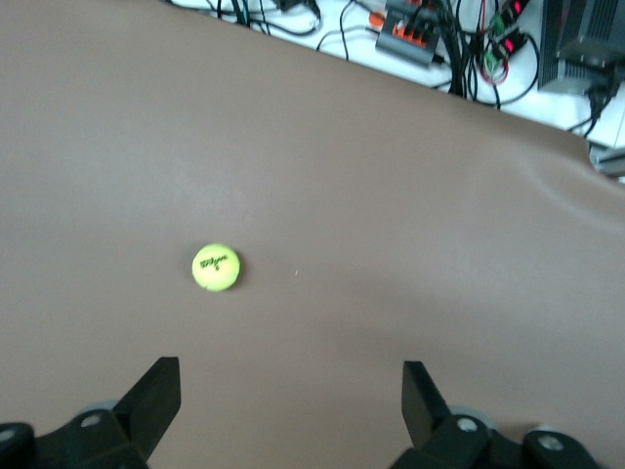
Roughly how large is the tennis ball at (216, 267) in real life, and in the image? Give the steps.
Real span ≈ 6.6 cm
Opposite edges: (195, 257), (237, 277)
Apparent span = √((237 - 195)² + (277 - 257)²) = 47 px
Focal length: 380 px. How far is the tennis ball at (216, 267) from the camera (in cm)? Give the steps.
Depth = focal length × real span / apparent span = 380 × 6.6 / 47 = 53.4 cm
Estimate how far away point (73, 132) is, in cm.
59.1
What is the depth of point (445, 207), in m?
0.621
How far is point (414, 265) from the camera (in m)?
0.620
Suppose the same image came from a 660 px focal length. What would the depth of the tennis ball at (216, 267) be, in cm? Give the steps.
Depth = focal length × real span / apparent span = 660 × 6.6 / 47 = 92.7 cm
